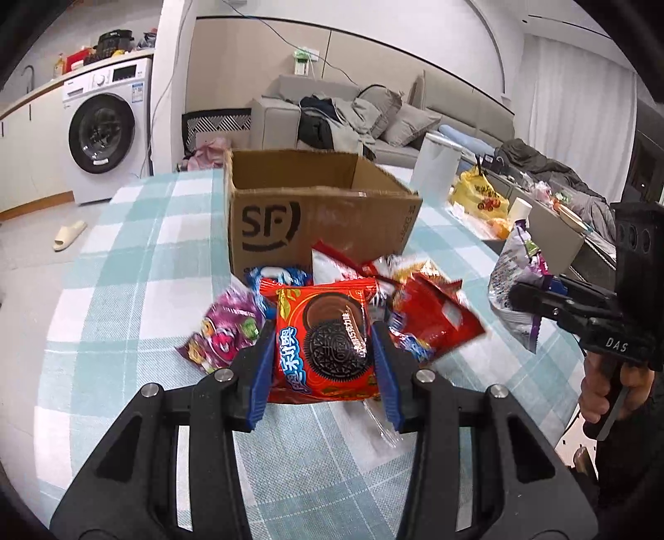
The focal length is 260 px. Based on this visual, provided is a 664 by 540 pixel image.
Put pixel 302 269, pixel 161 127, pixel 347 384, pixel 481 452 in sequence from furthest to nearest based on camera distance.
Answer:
pixel 161 127, pixel 302 269, pixel 347 384, pixel 481 452

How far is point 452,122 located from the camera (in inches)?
94.03

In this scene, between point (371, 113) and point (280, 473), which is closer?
point (280, 473)

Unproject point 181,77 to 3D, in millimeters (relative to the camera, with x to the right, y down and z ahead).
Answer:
(-1078, -1364, 1286)

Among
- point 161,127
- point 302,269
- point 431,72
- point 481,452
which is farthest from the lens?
point 431,72

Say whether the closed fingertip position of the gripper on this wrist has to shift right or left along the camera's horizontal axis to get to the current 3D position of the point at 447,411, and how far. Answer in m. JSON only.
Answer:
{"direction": "right", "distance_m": 0.036}

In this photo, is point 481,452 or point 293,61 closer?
point 481,452

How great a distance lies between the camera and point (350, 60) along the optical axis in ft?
5.88

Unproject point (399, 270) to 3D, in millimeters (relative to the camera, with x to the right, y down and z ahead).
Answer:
(83, 11, 279)

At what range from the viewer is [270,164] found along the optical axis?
0.39 m

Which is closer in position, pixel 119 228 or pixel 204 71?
pixel 119 228

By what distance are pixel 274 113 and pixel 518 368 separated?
160.2 cm

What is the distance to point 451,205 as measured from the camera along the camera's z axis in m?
1.00

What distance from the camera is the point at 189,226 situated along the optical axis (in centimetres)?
38.5

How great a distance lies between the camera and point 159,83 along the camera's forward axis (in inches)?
42.40

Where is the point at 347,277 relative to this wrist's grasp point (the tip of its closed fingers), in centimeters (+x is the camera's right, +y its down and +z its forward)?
(1.8, -2.1, 8.6)

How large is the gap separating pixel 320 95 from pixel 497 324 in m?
2.15

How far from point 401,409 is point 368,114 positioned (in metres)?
2.06

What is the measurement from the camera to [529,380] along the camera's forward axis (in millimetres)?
236

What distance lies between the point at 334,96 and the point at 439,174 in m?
1.52

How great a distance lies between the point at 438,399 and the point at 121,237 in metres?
0.47

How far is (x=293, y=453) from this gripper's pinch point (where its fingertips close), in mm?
128

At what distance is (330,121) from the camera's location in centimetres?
151.5

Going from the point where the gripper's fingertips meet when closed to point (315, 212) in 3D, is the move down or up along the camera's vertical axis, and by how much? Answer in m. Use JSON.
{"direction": "up", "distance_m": 0.087}

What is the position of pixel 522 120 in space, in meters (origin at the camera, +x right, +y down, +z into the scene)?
(3.095, -2.215, 2.642)

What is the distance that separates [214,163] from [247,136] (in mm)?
409

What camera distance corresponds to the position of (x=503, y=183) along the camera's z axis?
1.21m
